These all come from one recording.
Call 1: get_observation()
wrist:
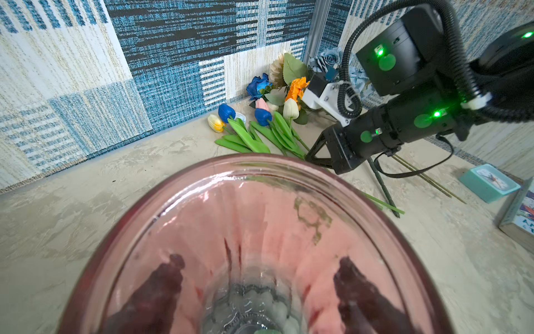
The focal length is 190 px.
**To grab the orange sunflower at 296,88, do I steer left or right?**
right

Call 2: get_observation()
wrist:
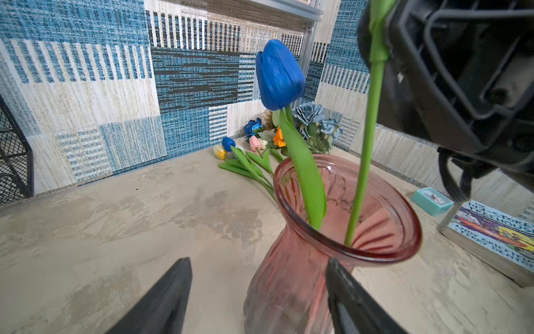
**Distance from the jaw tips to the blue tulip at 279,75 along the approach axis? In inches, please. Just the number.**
2.7

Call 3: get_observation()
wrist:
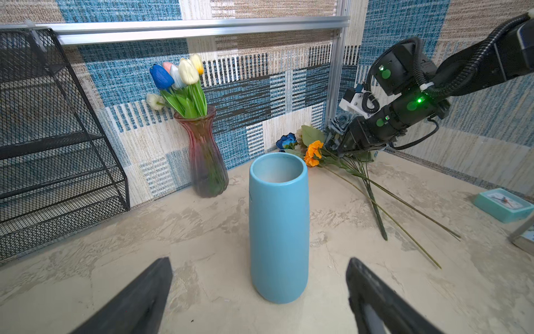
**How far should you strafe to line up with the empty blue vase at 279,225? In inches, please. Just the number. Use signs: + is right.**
1.1

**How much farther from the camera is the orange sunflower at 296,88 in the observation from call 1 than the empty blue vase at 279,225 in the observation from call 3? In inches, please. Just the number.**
8.3

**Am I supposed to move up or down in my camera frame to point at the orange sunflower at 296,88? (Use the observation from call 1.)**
up

